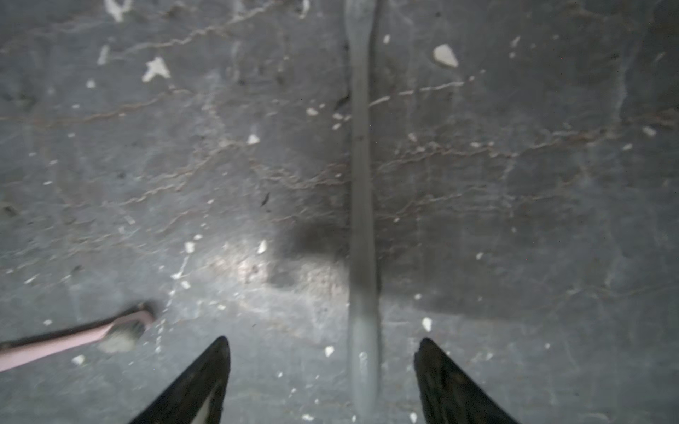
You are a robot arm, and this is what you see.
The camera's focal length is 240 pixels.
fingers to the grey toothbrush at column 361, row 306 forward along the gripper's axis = 2.1 cm
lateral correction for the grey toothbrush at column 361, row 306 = right
